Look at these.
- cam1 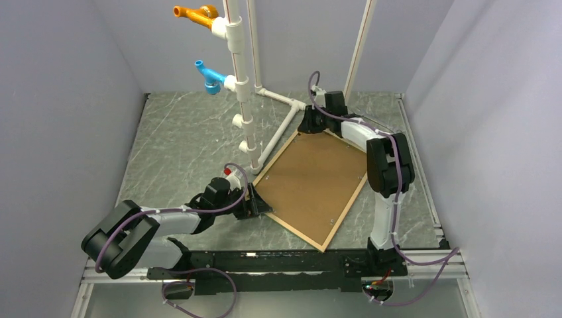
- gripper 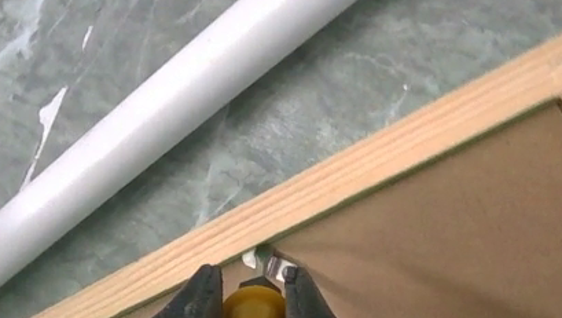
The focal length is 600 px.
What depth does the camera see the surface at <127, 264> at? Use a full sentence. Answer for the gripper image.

The camera's distance to the surface at <127, 264> comes out to 9.8 in.

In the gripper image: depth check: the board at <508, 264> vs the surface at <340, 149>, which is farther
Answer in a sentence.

Looking at the board at <508, 264> and the surface at <340, 149>, the one further back is the surface at <340, 149>.

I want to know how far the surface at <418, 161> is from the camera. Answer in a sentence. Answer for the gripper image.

The distance from the camera to the surface at <418, 161> is 7.3 in.

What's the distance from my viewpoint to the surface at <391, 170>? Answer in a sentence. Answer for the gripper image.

Along the camera's viewing axis, the surface at <391, 170> is 7.5 in out.

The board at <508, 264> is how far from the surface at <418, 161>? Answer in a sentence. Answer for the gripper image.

In the real scene, the surface at <418, 161> and the board at <508, 264> are separated by 1.6 in, point to point.

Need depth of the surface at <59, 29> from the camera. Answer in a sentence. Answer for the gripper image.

Measured from the camera, the surface at <59, 29> is 10.7 in away.

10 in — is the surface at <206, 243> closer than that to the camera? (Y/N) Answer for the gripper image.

Y.

